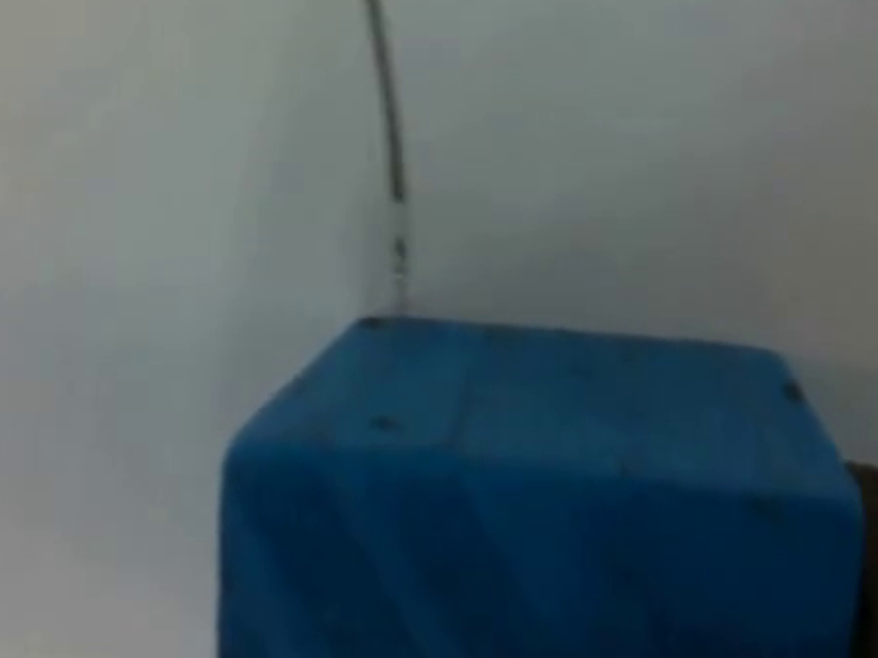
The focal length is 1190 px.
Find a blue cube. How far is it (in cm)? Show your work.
Pixel: (461, 491)
Edge pixels: (223, 490), (855, 490)
Apparent span = 855 - 223 = 632 px
Physical span ≈ 5.1 cm
Distance = focal length * physical span / apparent span = 1190 * 5.1 / 632 = 9.6 cm
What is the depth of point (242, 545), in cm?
9.9
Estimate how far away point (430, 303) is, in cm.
14.8
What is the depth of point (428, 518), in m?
0.097
